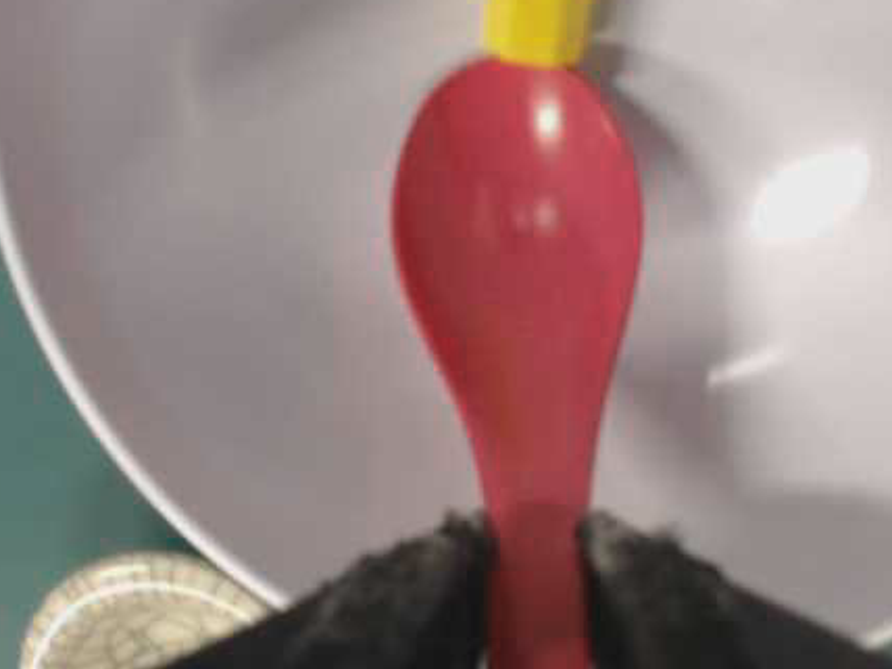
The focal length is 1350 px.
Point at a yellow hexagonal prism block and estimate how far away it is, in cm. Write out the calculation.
Position in the image: (538, 13)
Endpoints: (484, 19), (592, 19)
Span in the image = 592 - 484 = 108 px
Physical span ~ 1.6 cm
Depth = focal length * physical span / span in the image = 1350 * 1.6 / 108 = 20.0 cm
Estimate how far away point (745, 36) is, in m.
0.211
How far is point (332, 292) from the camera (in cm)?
21.4
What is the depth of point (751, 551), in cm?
20.0
